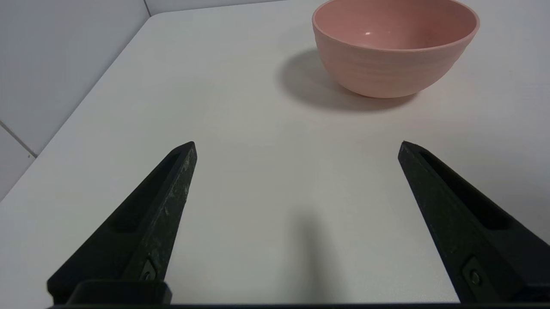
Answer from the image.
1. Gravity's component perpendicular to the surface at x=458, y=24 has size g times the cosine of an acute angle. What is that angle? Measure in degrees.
74°
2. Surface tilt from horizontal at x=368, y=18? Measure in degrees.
73°
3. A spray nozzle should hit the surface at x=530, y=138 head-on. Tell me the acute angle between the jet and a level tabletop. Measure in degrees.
90°
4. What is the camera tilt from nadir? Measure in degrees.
45°
